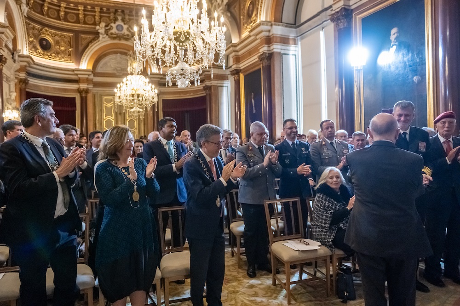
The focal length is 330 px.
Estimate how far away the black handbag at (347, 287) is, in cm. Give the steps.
Opposite edges: (341, 272), (346, 303)
Real size: about 27.8 cm
Apparent size = sqrt((346 - 341)^2 + (303 - 272)^2) = 31 px
Depth = focal length * real size / apparent size = 330 * 27.8 / 31 = 295.9 cm
